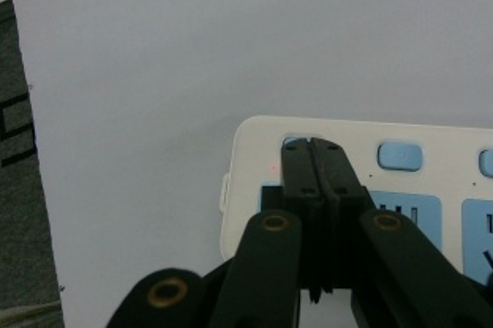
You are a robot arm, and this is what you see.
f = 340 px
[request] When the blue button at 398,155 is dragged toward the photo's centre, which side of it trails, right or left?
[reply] right
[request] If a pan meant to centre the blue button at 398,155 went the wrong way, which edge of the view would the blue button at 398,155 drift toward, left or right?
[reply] right
